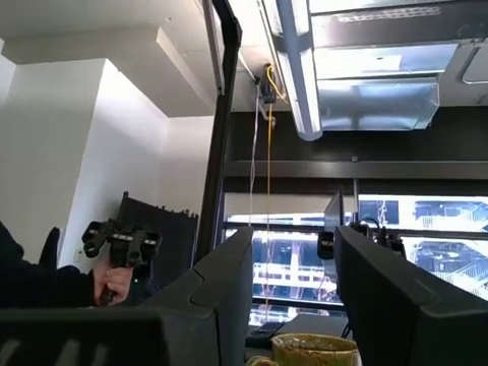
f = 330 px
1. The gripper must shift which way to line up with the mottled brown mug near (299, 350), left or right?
right
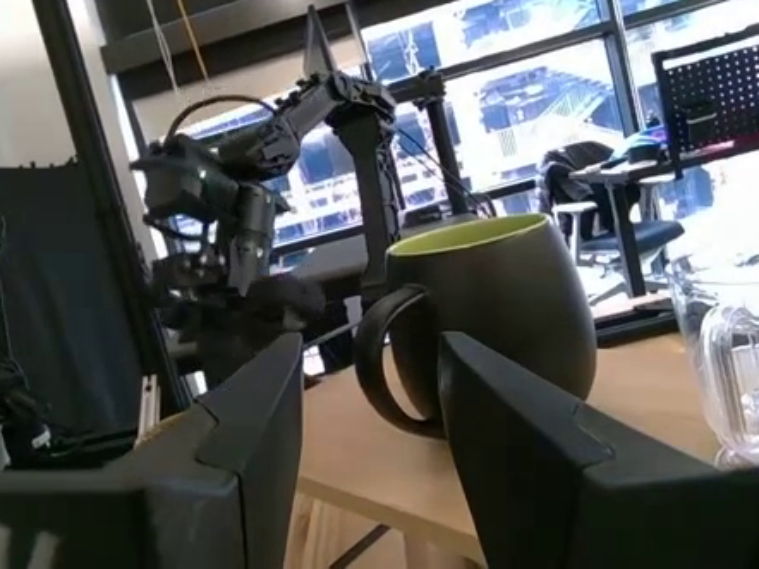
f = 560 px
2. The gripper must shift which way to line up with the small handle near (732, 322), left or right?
right
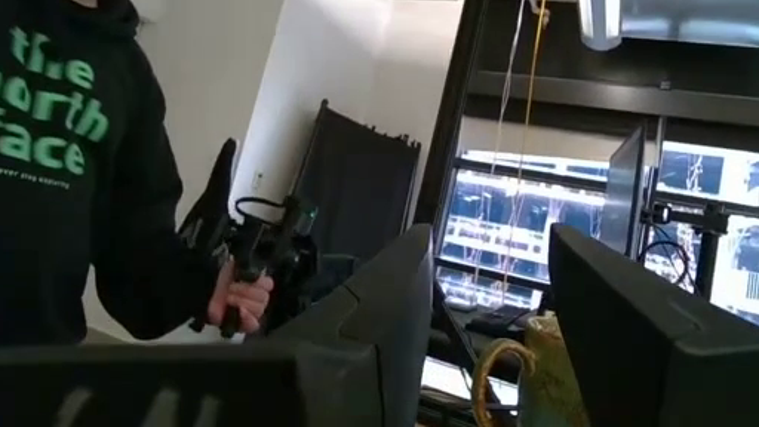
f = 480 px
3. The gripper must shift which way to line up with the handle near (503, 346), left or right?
right
